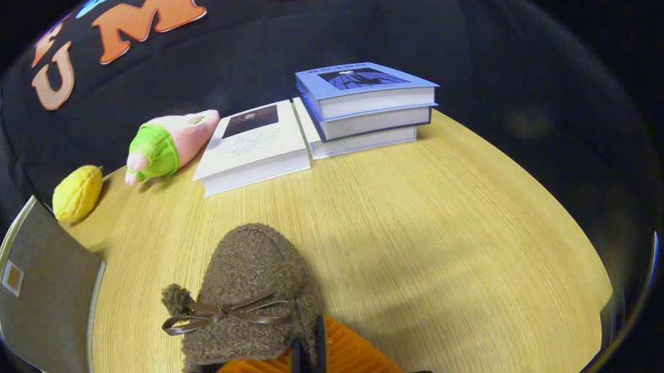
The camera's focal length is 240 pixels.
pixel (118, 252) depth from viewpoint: 25.2 centimeters
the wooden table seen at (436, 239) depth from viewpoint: 21.1 centimeters
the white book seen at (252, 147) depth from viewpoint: 33.2 centimeters
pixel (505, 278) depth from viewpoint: 16.1 centimeters
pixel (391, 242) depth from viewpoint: 21.7 centimeters
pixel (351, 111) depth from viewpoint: 28.3 centimeters
